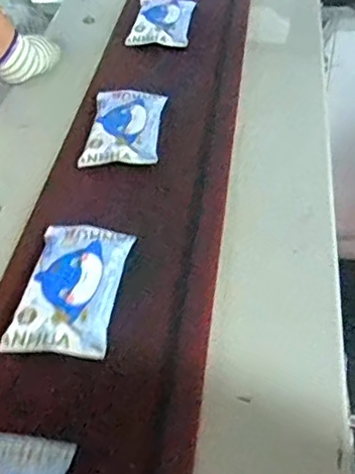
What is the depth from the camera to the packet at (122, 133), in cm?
71.9
